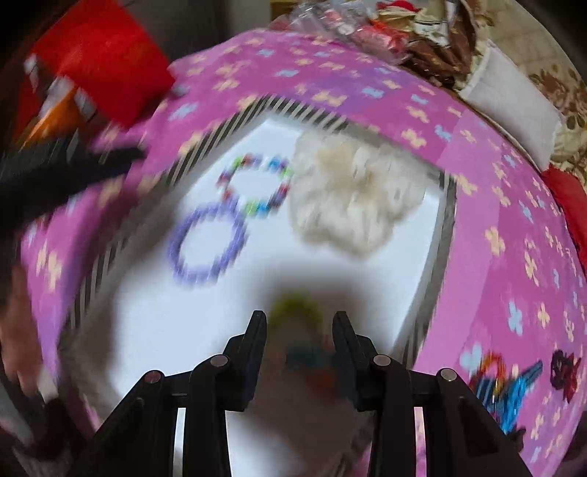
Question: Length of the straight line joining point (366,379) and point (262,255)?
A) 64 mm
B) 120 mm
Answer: B)

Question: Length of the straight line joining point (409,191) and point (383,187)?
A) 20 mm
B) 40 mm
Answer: A)

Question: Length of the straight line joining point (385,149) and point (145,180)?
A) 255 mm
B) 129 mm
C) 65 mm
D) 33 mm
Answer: A)

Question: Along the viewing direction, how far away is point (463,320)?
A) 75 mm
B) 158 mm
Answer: B)

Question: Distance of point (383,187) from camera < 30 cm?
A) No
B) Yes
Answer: B)

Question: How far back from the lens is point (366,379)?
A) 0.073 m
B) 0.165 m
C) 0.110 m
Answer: A)

